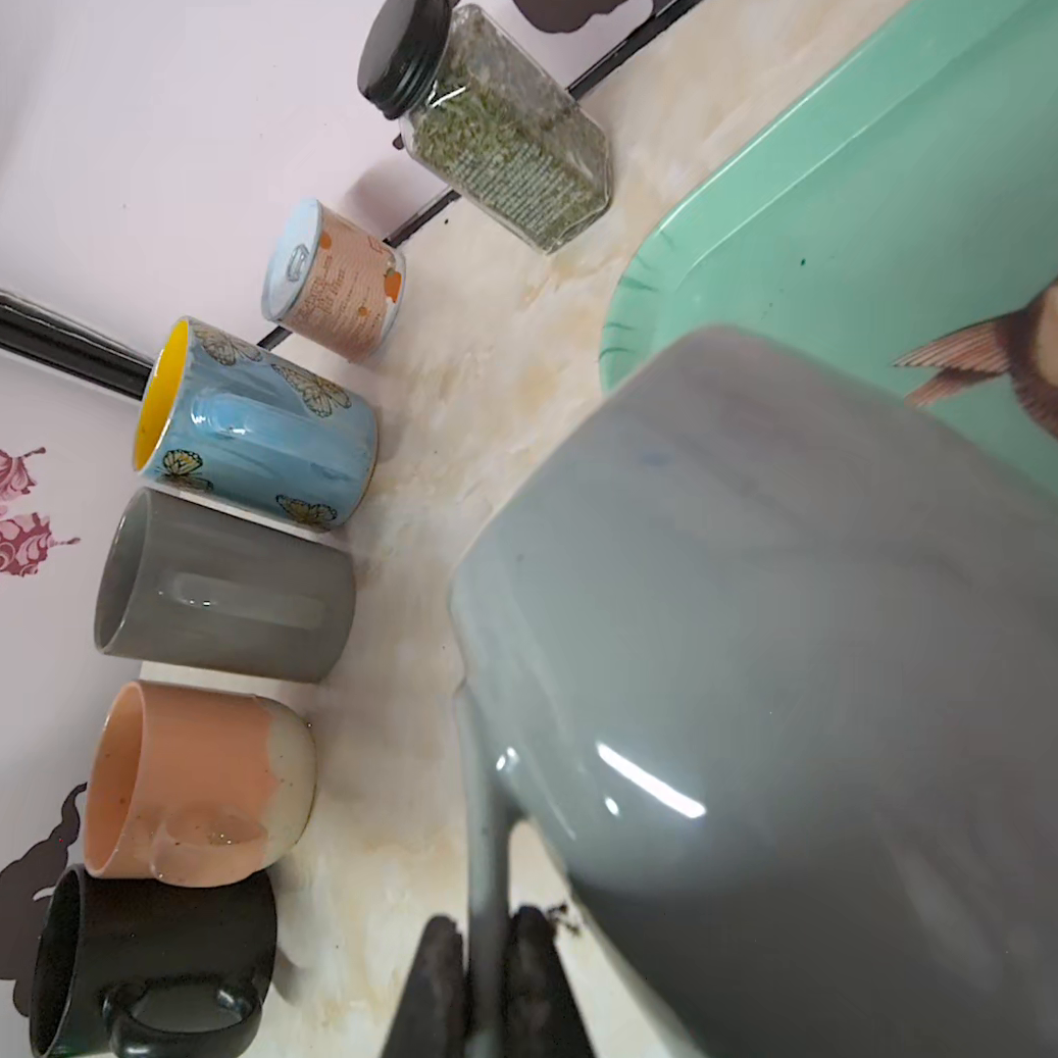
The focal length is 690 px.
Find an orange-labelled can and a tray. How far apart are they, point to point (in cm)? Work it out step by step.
Orange-labelled can: pixel (333, 276), depth ≈ 40.6 cm
Tray: pixel (911, 187), depth ≈ 19.3 cm
Gap in the image plane ≈ 21.7 cm
Depth gap = 40.6 - 19.3 = 21.3 cm
Straight-line distance = √(gap in the image plane² + depth gap²) = √(21.7² + 21.3²) = 30.4 cm
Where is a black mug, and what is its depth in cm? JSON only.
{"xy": [154, 965], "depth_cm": 32.7}
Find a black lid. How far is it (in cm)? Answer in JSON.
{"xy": [407, 47], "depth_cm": 24.1}
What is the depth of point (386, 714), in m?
0.339
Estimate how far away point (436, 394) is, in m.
0.374
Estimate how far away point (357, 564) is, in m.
0.397
